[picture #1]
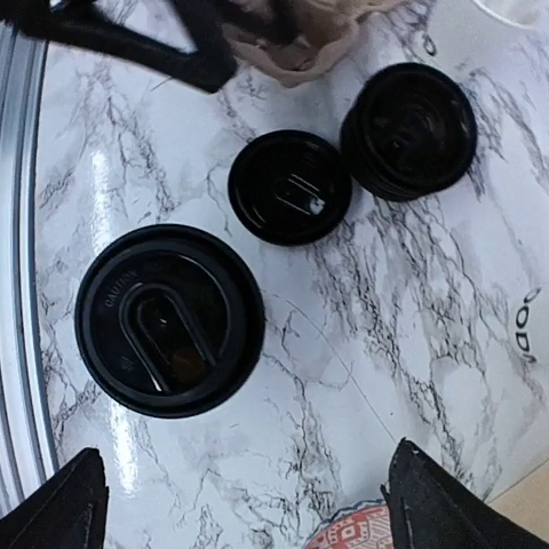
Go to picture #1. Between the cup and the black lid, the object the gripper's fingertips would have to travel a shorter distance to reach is the black lid.
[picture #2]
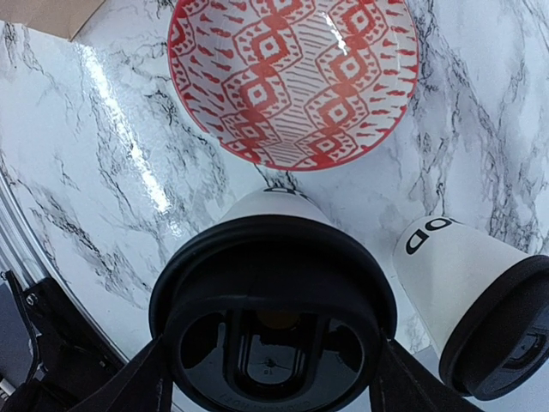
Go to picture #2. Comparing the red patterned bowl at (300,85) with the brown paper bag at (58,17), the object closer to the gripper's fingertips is the red patterned bowl.
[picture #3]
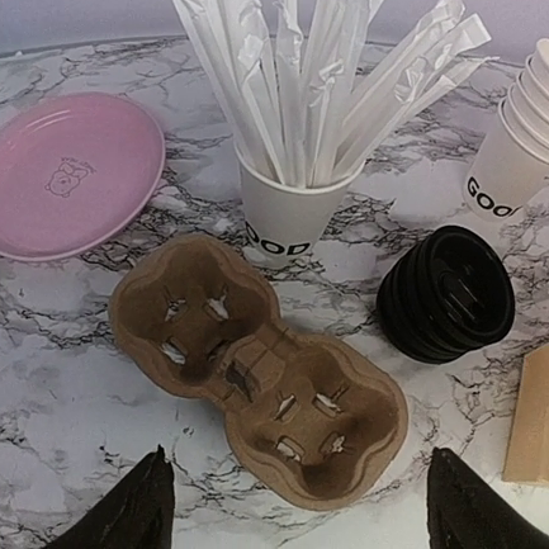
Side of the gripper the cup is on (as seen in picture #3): right
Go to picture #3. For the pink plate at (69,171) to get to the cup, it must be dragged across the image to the right.
